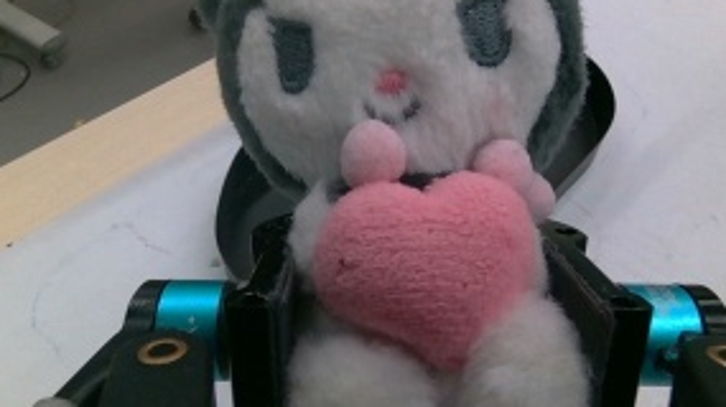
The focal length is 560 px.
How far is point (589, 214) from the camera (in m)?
0.35
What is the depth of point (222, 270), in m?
0.32
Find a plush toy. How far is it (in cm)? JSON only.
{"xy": [398, 29], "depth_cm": 6.4}
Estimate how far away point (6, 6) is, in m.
1.46
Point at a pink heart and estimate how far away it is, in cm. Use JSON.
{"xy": [424, 250], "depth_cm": 5.9}
